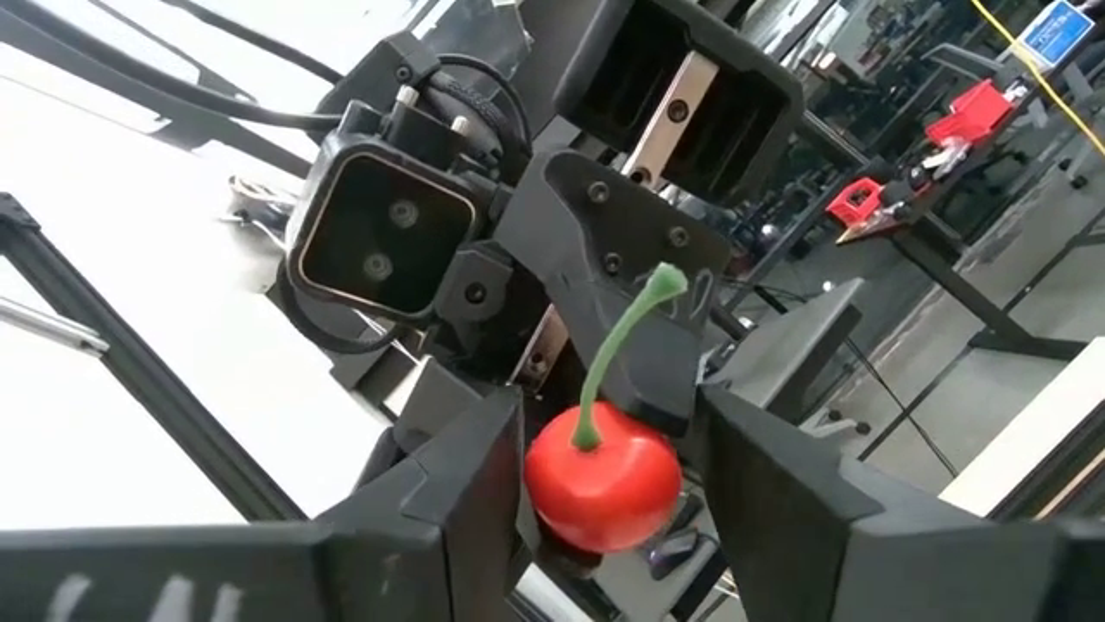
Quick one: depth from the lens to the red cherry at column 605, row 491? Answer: 84 millimeters.
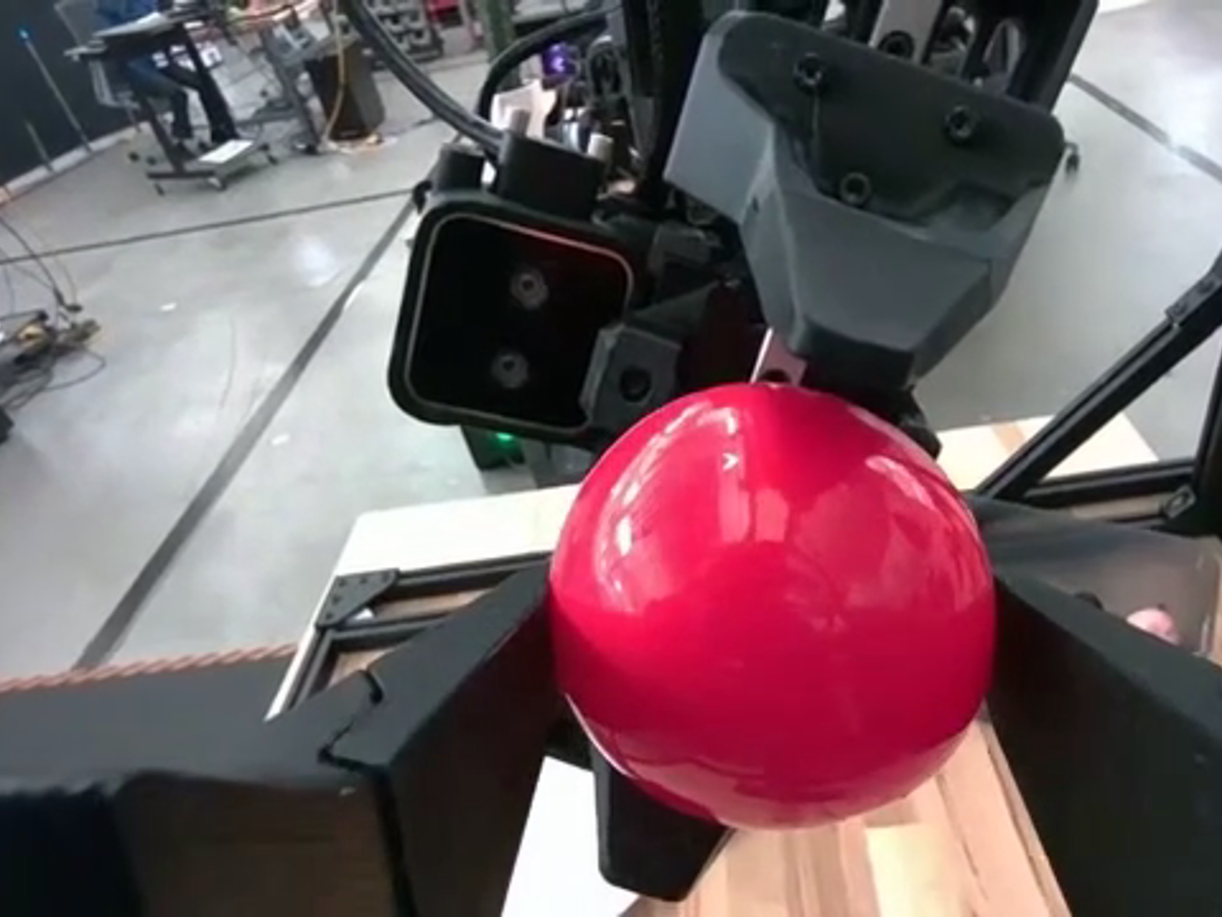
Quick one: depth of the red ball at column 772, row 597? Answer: 88 millimeters.
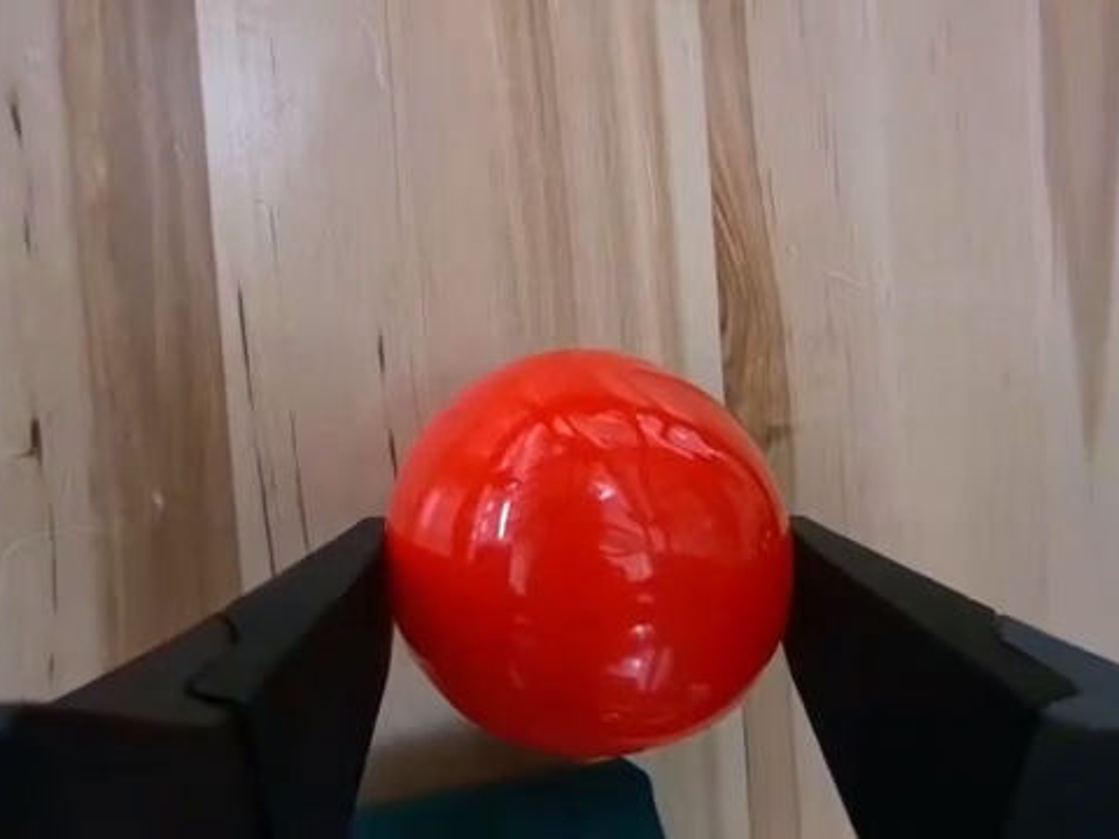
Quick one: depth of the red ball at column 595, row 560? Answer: 88 millimeters.
